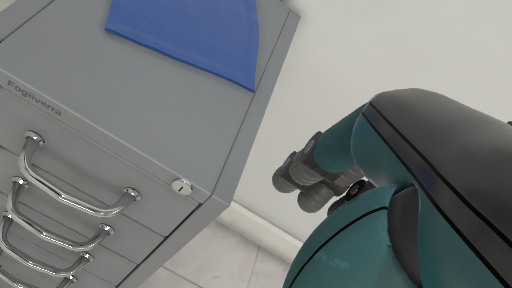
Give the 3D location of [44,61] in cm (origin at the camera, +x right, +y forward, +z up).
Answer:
(-19.7, 40.6, 7.7)

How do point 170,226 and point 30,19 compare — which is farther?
point 170,226

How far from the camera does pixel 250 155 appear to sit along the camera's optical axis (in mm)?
980

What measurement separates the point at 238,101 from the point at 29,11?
0.770 ft

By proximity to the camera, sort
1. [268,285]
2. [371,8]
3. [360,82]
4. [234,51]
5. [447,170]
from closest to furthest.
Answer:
[447,170], [234,51], [371,8], [360,82], [268,285]

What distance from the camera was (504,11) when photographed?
24.97 inches

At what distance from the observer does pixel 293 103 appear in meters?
0.85

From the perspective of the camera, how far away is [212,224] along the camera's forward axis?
1.15m

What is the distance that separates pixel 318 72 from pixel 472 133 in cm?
71.5

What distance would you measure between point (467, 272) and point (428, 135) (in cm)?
3.7

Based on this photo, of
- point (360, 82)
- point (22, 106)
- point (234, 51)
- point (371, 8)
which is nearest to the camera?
point (22, 106)

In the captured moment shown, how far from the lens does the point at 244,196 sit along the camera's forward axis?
1.09 metres

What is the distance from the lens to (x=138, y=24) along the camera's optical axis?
1.616ft

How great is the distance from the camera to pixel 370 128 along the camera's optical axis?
4.72 inches

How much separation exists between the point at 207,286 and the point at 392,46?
69.7 centimetres

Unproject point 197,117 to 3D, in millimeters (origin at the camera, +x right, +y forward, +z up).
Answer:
(-63, 470, 29)

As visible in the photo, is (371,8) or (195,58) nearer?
(195,58)

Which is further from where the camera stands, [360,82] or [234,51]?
[360,82]

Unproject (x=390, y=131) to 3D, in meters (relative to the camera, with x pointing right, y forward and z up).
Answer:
(0.034, 0.109, 0.003)

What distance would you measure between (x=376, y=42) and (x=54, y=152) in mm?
519

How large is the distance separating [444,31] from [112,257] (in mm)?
590

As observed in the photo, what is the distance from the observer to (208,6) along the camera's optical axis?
58.1 cm

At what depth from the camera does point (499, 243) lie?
0.203 ft
